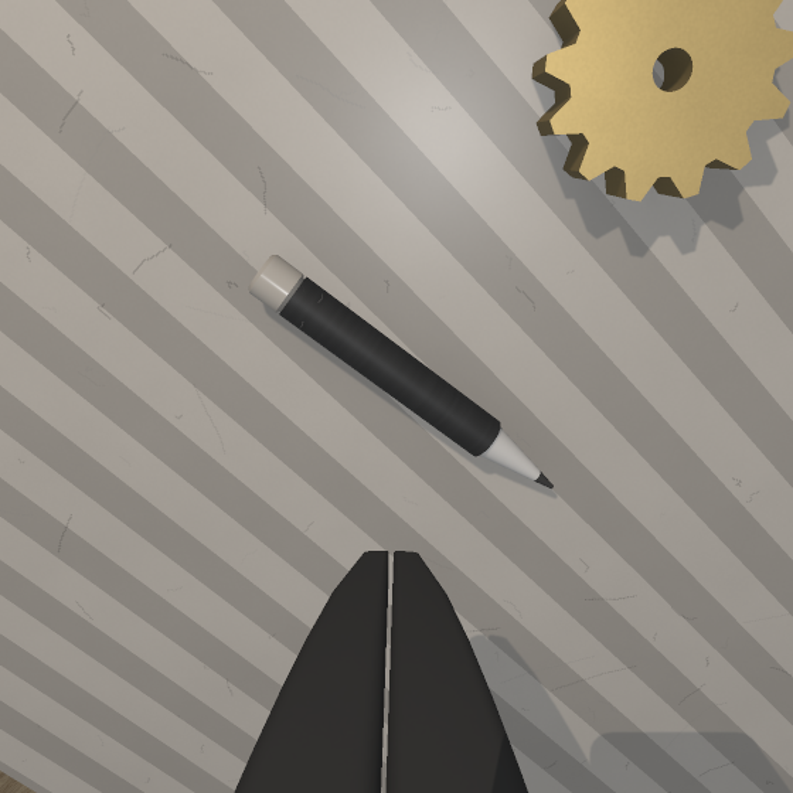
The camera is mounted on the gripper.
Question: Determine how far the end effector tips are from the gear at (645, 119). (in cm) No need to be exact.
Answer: Distance is 10cm.

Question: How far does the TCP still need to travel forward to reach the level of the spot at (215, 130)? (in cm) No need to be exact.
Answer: I'd say 8cm.

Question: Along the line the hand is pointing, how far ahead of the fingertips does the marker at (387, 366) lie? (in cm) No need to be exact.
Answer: 6cm more.

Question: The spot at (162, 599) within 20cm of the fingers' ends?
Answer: Yep.

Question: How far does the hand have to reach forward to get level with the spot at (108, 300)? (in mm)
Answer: 70mm forward.

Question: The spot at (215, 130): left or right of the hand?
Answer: From what I can see, left.

